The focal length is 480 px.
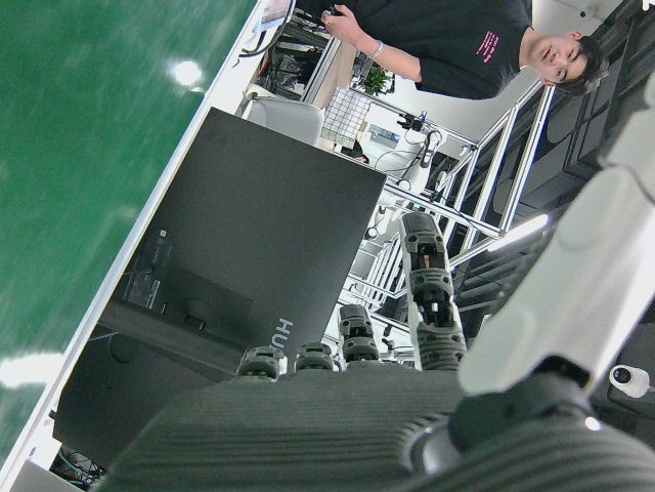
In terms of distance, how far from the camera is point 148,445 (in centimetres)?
8.3

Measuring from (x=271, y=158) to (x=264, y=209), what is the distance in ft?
0.214

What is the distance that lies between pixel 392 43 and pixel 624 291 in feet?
5.959

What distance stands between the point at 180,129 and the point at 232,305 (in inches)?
15.23

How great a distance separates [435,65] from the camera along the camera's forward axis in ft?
5.554

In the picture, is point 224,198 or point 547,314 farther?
point 224,198

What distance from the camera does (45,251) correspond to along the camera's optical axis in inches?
6.96

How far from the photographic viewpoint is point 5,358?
18.1 cm

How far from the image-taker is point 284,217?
1.976 feet

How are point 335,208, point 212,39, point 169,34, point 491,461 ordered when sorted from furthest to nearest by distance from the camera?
point 335,208, point 212,39, point 169,34, point 491,461

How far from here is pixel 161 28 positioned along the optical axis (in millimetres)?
189

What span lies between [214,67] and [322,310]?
0.385 metres

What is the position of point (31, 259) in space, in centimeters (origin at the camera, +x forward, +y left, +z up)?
(17.0, 10.7, -0.4)

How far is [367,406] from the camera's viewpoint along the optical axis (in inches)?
3.46

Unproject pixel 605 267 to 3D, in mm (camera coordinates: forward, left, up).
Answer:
(68, -39, -2)

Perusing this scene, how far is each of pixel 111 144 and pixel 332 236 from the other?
0.417 metres

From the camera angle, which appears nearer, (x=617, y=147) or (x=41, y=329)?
(x=617, y=147)

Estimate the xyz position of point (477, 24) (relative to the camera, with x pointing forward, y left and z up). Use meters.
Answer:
(1.615, -0.506, 0.768)

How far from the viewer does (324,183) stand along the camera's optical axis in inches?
23.36

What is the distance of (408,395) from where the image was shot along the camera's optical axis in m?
0.091

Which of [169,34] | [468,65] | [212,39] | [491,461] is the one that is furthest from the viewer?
[468,65]

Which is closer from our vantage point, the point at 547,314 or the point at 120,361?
the point at 547,314
